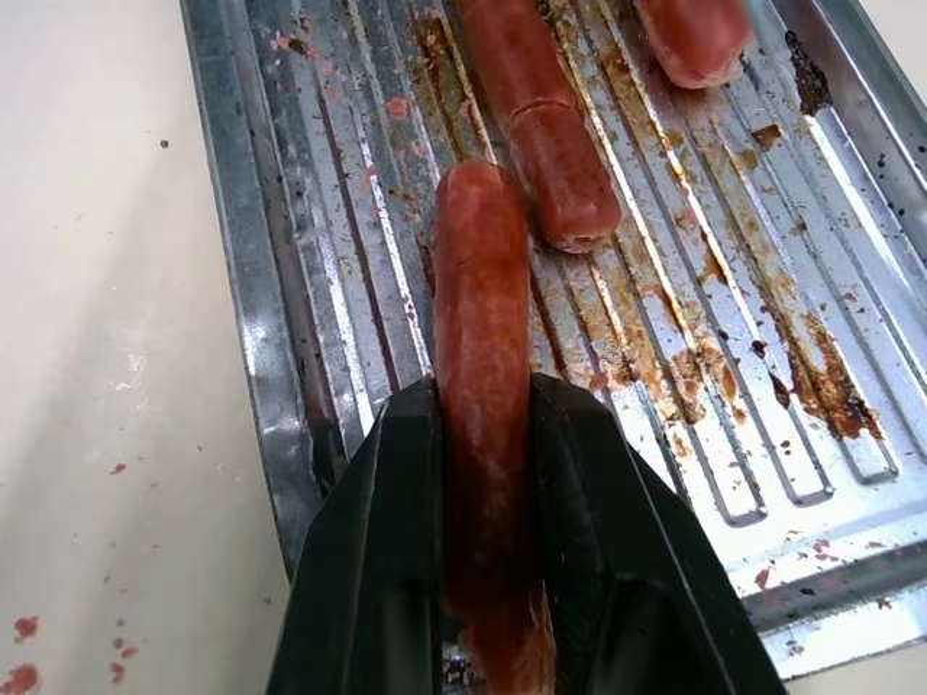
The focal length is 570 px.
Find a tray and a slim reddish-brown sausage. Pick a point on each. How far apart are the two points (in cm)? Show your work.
Tray: pixel (745, 325), depth ≈ 12.7 cm
Slim reddish-brown sausage: pixel (513, 49), depth ≈ 13.4 cm
Offset across the image ≈ 8.3 cm
Depth offset = 13.4 − 12.7 = 0.7 cm
Total distance = √(offset across the image² + depth offset²) = √(8.3² + 0.7²) = 8.3 cm
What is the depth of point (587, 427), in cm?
7.5
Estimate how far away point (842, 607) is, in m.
0.101
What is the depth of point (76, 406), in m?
0.121
